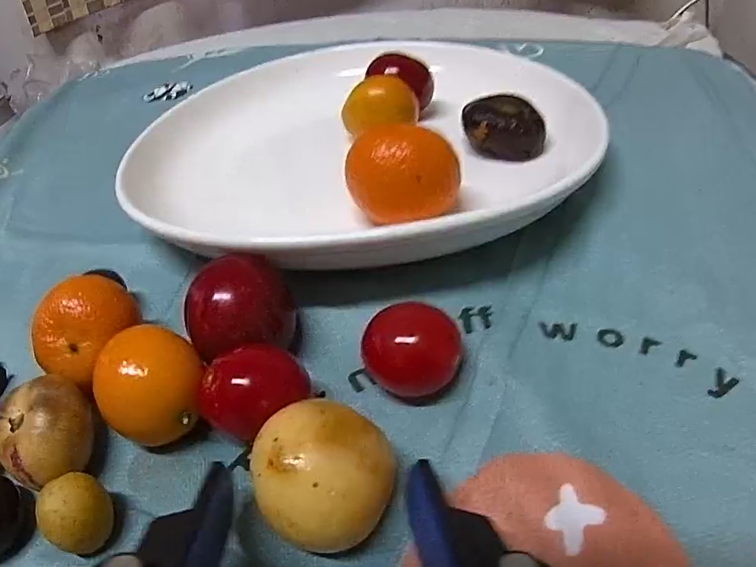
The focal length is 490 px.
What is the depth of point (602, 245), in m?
0.170
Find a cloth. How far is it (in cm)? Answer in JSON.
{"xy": [707, 386], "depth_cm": 11.7}
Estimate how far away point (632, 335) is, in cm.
14.0
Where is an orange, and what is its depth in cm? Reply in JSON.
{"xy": [149, 371], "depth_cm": 13.7}
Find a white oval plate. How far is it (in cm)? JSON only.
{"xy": [241, 168], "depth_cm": 26.4}
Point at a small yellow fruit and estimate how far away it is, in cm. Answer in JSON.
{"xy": [74, 507], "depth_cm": 12.3}
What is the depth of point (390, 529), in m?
0.120
